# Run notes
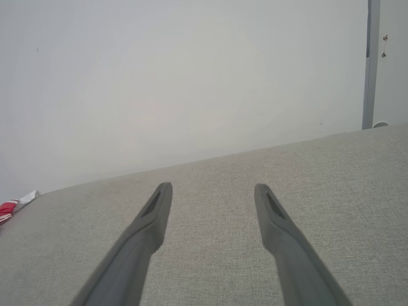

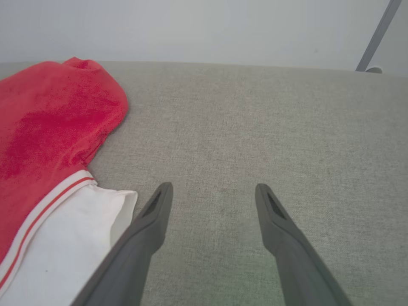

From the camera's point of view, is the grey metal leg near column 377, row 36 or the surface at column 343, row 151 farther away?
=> grey metal leg near column 377, row 36
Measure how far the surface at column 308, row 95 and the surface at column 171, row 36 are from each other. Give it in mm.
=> 329
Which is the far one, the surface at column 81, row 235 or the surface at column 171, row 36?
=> surface at column 171, row 36
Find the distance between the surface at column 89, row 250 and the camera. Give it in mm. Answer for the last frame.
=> 155
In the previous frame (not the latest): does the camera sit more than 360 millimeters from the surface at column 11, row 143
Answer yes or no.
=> Yes.
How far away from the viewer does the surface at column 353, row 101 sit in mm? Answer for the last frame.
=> 256
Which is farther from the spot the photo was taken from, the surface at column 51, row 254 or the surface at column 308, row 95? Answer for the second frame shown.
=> surface at column 308, row 95
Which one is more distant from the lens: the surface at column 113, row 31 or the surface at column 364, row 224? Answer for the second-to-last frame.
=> surface at column 113, row 31
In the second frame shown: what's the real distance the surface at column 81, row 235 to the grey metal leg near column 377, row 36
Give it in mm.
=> 601
